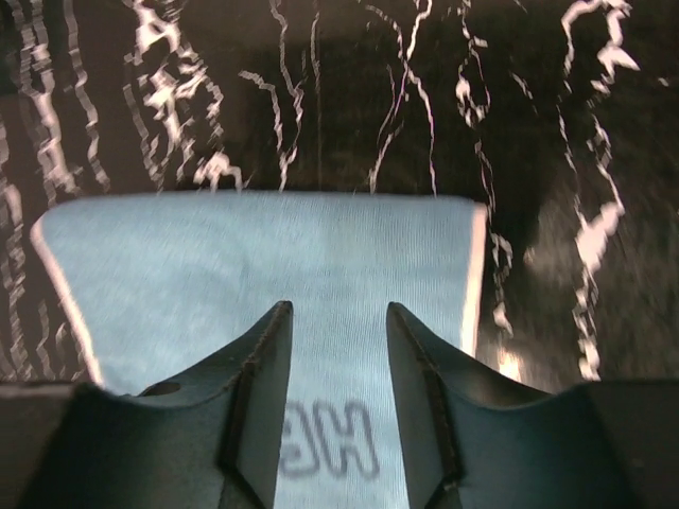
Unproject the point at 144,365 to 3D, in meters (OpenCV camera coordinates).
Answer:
(-0.132, 0.071, 0.274)

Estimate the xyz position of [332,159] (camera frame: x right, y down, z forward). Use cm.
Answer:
(-0.6, -5.0, 20.7)

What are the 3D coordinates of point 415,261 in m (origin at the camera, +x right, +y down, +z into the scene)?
(0.033, 0.001, 0.194)

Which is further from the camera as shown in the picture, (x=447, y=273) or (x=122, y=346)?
(x=122, y=346)

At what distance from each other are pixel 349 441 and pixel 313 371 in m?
0.045

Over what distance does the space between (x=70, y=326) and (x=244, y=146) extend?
0.674 feet

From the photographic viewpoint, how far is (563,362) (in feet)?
0.623

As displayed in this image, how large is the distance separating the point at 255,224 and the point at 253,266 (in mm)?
23

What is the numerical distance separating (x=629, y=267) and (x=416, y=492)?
0.141 m

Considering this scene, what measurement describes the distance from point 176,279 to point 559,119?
21.5 cm

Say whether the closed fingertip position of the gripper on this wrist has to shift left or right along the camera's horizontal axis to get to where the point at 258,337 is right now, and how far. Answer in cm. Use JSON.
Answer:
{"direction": "left", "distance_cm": 2.0}

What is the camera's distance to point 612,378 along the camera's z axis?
0.184m

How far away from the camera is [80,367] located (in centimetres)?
31.5

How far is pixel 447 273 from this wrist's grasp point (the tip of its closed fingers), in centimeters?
6.4

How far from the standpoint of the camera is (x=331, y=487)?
242mm

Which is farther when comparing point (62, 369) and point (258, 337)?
point (62, 369)

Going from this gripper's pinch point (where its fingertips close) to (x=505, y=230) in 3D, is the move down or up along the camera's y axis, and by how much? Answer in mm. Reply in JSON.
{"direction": "up", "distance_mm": 32}

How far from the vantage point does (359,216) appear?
202 millimetres

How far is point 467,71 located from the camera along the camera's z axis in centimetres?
17.7

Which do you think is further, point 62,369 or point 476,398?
point 62,369

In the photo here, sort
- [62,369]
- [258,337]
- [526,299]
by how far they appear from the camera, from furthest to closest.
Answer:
[62,369] → [526,299] → [258,337]

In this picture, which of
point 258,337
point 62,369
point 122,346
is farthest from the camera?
point 62,369

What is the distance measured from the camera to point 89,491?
0.118ft

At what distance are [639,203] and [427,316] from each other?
3.88 inches

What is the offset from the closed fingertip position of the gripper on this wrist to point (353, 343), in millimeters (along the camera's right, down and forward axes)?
(7, 24, 66)

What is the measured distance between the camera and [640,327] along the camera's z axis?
0.577 feet

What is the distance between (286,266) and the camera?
0.219 meters
